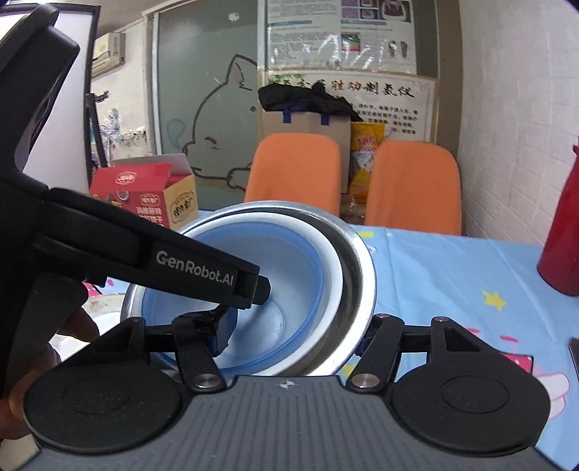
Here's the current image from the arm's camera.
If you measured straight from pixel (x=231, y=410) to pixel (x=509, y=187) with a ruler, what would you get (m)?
0.997

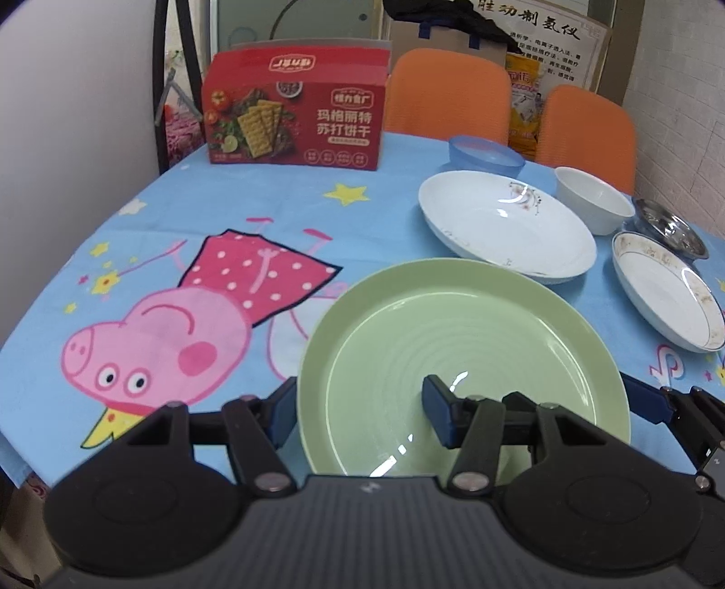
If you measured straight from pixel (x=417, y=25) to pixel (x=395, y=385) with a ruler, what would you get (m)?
1.192

